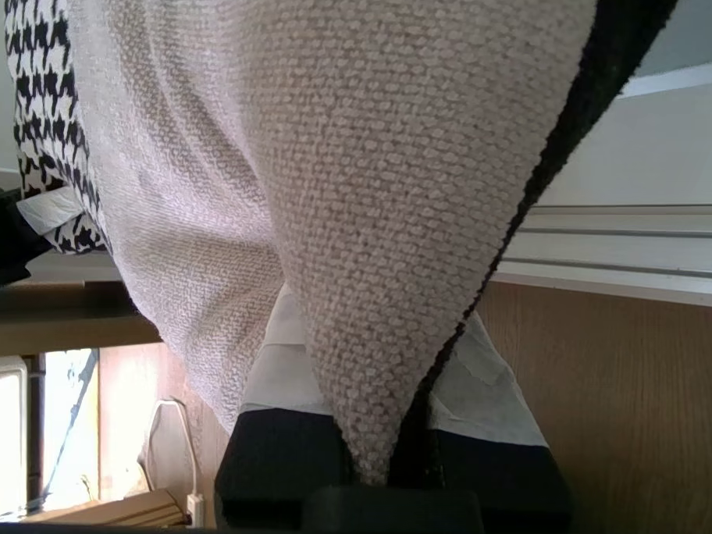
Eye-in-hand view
Q: Less than 300 mm between the lens and pixel (648,476)?
A: no
Q: Between pixel (510,304) and pixel (672,243), how far is it (millimeters)?
A: Somewhere around 249 mm.
Q: Taking 1000 mm as the threshold, is pixel (688,76) beyond it from the camera?
A: no
